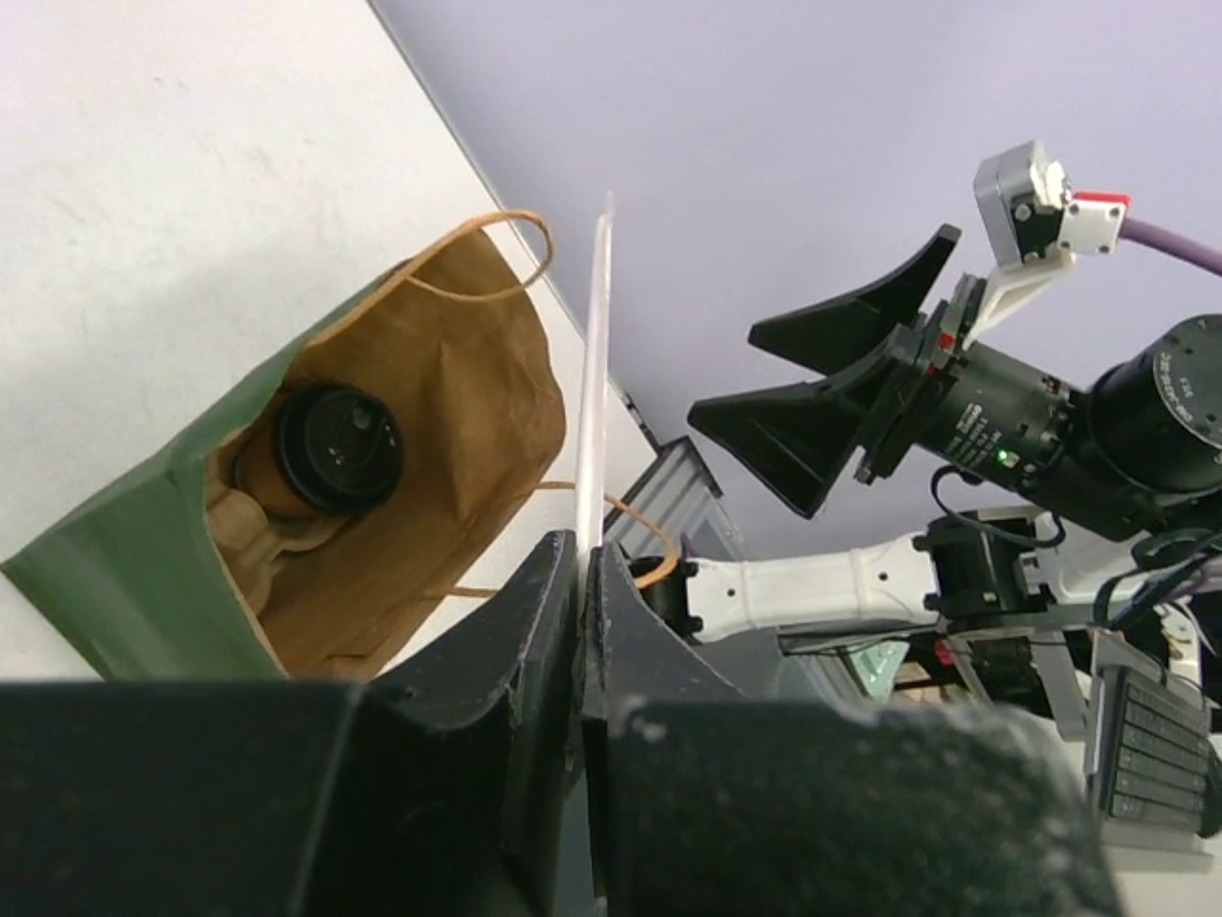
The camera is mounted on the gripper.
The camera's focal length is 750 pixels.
If the bag at [134, 554] were pushed a little toward the right edge of the frame, would it get farther from the centre?

no

Within the frame, could more equal-width items be lined up side by side to the right of the bag at [134, 554] than to its left?

yes

